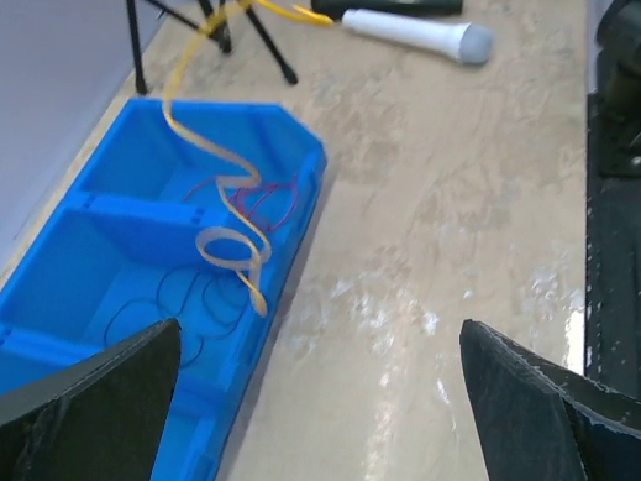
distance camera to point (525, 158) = 545 millimeters
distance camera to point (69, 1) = 752 millimeters
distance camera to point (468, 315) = 461 millimeters
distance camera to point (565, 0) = 676 millimeters
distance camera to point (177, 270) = 568 millimeters
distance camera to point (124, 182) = 586 millimeters
